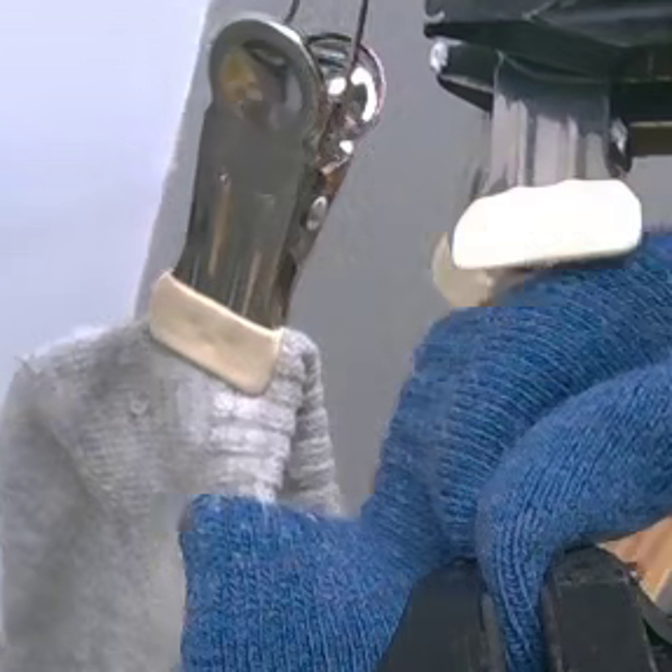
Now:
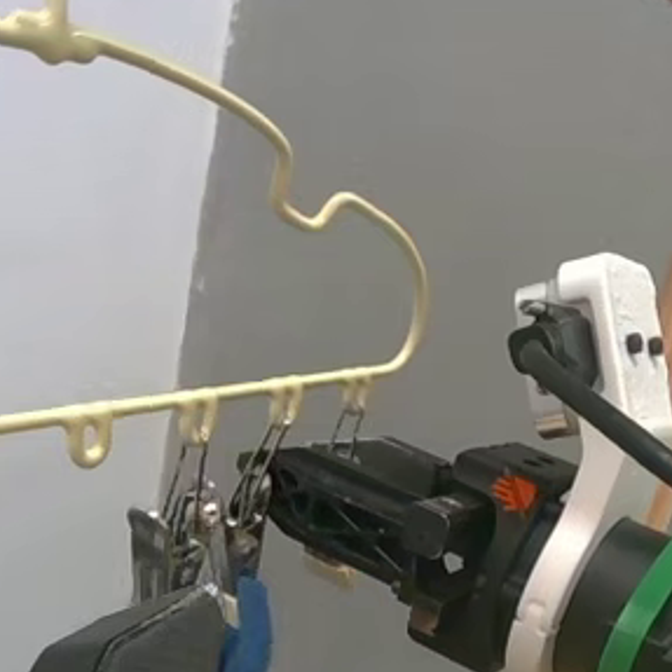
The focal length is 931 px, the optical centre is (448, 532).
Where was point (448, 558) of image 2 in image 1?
moved
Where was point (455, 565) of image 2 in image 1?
moved
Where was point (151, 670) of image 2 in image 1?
on the gripper
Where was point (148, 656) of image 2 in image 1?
on the gripper
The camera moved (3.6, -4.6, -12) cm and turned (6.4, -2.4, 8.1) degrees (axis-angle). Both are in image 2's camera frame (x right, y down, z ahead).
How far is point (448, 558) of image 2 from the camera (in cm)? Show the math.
Match in image 1: it moved, so can't triangulate
Depth by eye ≈ 25.6 cm
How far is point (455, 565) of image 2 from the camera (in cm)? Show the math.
Match in image 1: it moved, so can't triangulate
Depth by eye ≈ 25.8 cm
